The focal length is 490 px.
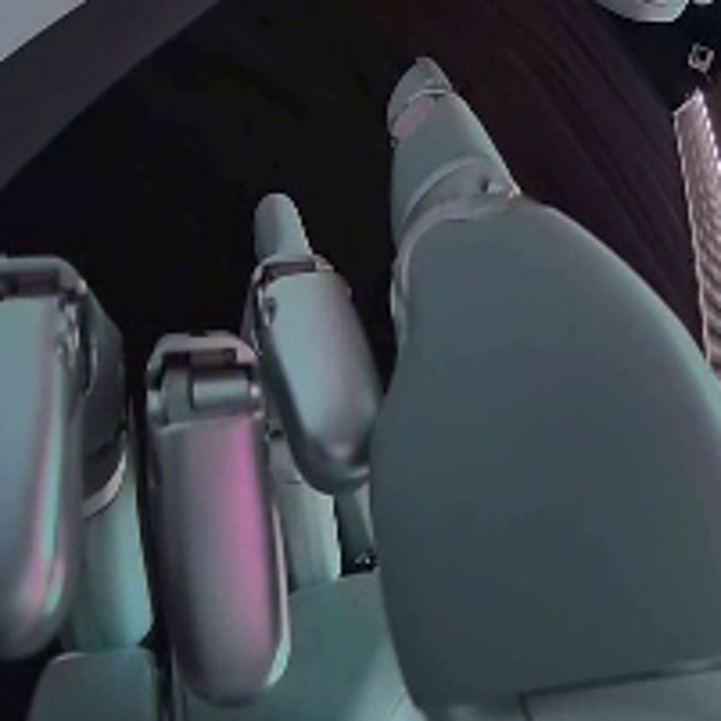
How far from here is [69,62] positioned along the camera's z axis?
0.261m

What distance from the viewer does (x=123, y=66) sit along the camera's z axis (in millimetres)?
338

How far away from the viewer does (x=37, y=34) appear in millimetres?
211

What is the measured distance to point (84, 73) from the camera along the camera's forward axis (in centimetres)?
28.7
